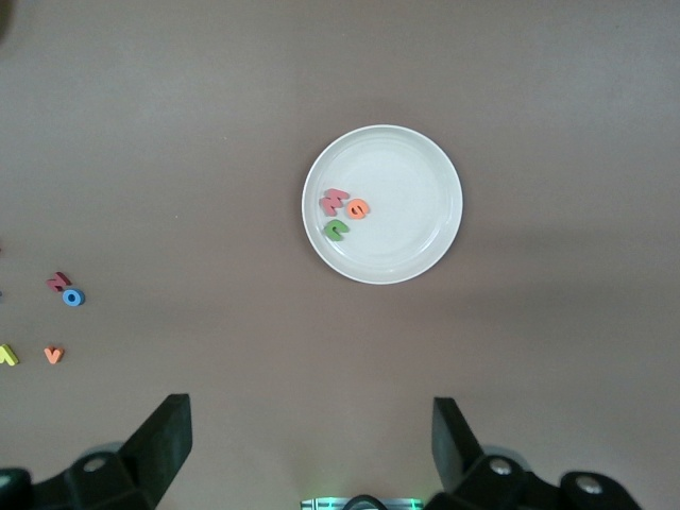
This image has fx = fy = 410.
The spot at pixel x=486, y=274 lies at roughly 55.4 centimeters from the camera.
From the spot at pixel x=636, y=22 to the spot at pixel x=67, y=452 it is 99.1 centimeters.
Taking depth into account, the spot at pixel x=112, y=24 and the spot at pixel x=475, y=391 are 67.9 centimeters apart.
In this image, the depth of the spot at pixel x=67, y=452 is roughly 65.3 centimeters.
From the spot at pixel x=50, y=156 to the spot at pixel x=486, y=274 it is 59.4 centimeters.
